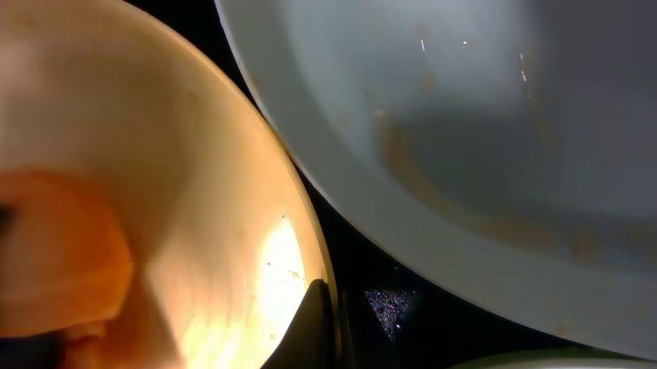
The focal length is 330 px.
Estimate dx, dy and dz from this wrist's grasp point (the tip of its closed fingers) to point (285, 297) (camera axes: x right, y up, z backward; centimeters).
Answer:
(-1.2, 0.0, -0.6)

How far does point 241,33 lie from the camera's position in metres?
0.093

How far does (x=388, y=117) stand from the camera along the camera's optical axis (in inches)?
3.61

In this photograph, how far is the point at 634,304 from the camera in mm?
81

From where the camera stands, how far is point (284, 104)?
0.093 m

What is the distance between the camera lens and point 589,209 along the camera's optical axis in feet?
0.275

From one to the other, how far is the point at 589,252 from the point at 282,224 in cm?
8.1

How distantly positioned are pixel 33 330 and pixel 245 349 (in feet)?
0.232

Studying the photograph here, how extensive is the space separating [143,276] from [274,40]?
92mm

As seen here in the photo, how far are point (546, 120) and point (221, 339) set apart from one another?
0.117 metres

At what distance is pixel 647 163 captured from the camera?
0.261 feet

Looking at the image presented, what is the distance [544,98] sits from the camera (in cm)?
8.2

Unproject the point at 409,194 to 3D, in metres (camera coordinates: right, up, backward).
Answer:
(0.023, -0.003, -0.090)

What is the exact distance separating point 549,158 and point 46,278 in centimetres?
16.4

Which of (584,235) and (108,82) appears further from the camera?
(108,82)

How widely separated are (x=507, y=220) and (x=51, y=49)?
0.488 ft

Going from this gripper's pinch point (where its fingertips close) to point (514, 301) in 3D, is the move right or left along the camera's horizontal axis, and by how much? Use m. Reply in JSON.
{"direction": "right", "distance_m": 0.048}

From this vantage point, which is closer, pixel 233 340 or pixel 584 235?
pixel 584 235

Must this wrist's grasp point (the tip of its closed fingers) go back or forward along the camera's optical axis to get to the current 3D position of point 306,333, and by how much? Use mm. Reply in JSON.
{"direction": "back", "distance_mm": 28}

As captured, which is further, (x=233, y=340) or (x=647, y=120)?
(x=233, y=340)

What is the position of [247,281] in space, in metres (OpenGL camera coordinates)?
(-0.024, -0.031, -0.105)

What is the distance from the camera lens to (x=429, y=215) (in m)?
0.088

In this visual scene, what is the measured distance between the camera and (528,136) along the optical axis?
85 millimetres

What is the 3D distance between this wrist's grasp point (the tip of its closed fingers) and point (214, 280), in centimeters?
3.9

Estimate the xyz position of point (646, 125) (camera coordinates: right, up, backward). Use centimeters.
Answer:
(7.6, 1.4, -7.8)
